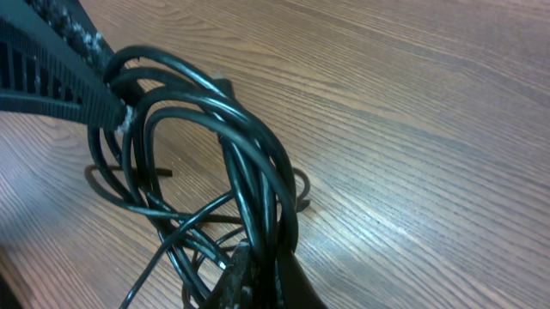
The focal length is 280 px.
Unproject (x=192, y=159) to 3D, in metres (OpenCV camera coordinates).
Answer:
(-0.111, 0.009, 0.385)

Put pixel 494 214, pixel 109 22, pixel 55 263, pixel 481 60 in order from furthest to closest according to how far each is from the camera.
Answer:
pixel 109 22 → pixel 55 263 → pixel 481 60 → pixel 494 214

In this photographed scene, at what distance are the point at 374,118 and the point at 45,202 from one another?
49.4 cm

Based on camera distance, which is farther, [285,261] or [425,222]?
[425,222]

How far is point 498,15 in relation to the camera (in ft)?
1.137

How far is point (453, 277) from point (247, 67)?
359 millimetres

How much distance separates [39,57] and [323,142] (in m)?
0.289

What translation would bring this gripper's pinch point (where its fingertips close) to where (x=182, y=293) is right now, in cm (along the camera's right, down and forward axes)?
(-10.5, 12.9, 23.0)

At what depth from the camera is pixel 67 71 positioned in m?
0.101

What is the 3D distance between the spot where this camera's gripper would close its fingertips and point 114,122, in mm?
83

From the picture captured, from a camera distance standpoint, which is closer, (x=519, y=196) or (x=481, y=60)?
(x=519, y=196)

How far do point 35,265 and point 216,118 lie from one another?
0.471 metres

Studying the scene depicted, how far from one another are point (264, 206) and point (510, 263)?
0.985 ft

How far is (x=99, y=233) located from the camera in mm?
383

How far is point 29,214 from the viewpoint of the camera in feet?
1.392

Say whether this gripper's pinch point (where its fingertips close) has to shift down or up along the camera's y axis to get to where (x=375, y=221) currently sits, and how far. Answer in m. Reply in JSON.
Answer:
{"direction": "down", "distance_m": 0.040}

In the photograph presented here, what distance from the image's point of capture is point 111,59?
0.114m

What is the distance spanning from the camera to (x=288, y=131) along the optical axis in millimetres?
364

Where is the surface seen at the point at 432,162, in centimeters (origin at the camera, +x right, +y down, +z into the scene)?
(17.8, 1.1, 30.9)

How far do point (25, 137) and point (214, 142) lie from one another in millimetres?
364

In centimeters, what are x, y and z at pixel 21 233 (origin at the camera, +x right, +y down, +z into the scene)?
(-37.7, 12.1, 41.6)

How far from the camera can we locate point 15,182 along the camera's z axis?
0.453 meters

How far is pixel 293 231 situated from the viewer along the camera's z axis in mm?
95

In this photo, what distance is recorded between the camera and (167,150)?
400 millimetres

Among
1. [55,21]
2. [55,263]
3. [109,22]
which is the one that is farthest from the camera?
[109,22]

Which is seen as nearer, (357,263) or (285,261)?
(285,261)

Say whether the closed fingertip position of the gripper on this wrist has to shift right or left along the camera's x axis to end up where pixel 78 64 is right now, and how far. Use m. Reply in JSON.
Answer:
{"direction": "left", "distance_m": 0.072}
